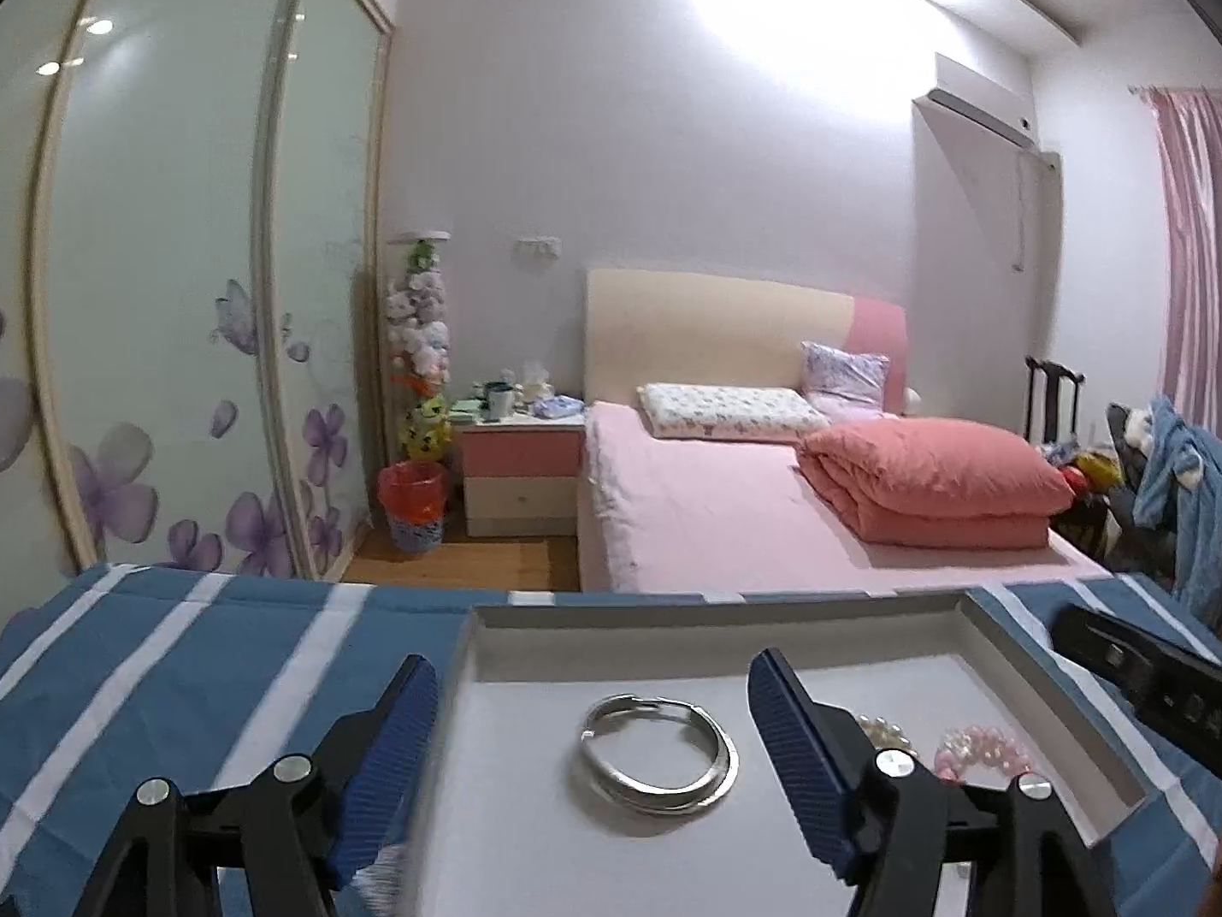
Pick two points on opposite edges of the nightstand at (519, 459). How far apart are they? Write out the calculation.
Physical size ≈ 46.5 cm
Endpoints: (518, 415), (521, 535)
Size in pixels = sqrt((521 - 518)^2 + (535 - 415)^2) = 120 px
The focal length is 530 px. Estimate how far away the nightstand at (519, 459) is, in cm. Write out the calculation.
Depth = focal length * physical size / size in pixels = 530 * 46.5 / 120 = 205.4 cm
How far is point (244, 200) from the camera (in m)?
0.943
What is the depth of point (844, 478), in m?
1.256
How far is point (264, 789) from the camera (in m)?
0.060
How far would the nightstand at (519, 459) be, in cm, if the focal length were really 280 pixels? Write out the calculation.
Depth = focal length * physical size / size in pixels = 280 * 46.5 / 120 = 108.5 cm
